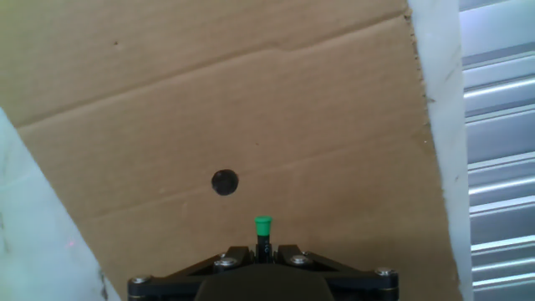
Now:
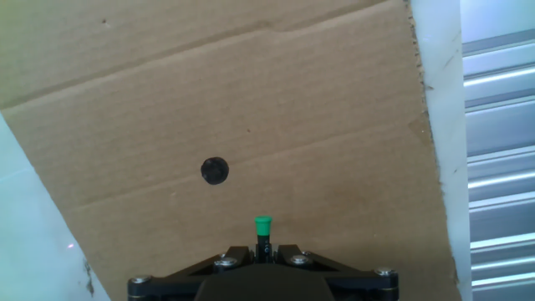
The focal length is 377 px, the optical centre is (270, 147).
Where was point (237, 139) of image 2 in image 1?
[246, 152]
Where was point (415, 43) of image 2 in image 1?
[416, 58]
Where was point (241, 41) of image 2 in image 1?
[249, 59]
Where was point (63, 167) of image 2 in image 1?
[77, 181]
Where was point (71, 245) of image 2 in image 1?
[86, 255]
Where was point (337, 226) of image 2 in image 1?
[343, 232]
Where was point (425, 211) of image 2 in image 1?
[428, 216]
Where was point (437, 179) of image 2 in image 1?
[439, 186]
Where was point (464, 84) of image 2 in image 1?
[464, 96]
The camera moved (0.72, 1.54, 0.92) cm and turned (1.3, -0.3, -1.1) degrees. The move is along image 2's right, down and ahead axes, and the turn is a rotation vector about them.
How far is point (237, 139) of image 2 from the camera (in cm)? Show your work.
Match in image 1: (246, 152)
Lens distortion: small
Without the rotation = (246, 152) rotated by (-1.3, 0.3, 1.1) degrees = (248, 160)
Disparity in y = 160 - 139 = 21 px
Pixels from centre = 160 - 147 = 13 px
Depth = (focal length * move down - pixels from centre * move ahead) / disparity = (377 * 1.54 - 13 * 0.92) / 21 = (580.58 - 11.96) / 21 = 568.62 / 21 = 27.1 cm
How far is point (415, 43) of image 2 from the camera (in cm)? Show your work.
Match in image 1: (416, 58)
Lens distortion: small
Without the rotation = (416, 58) rotated by (-1.3, 0.3, 1.1) degrees = (419, 70)
Disparity in y = 70 - 43 = 27 px
Pixels from centre = 70 - 147 = -77 px
Depth = (focal length * move down - pixels from centre * move ahead) / disparity = (377 * 1.54 - (-77) * 0.92) / 27 = (580.58 - (-70.84)) / 27 = 651.42 / 27 = 24.1 cm
